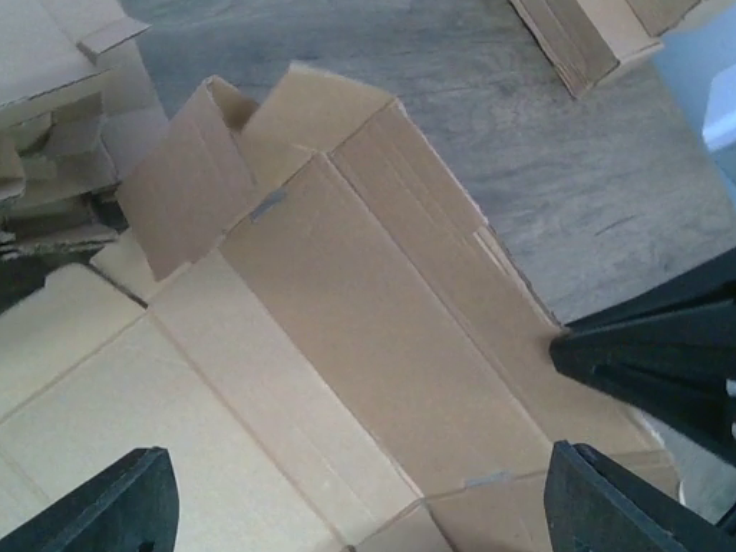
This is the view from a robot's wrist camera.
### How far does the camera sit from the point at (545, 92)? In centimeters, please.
53.6cm

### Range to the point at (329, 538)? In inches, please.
12.3in

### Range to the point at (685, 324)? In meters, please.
0.171m

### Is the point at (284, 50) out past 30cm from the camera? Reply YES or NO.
YES

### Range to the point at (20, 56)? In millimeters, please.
254mm

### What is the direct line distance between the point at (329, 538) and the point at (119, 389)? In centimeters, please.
14.0cm

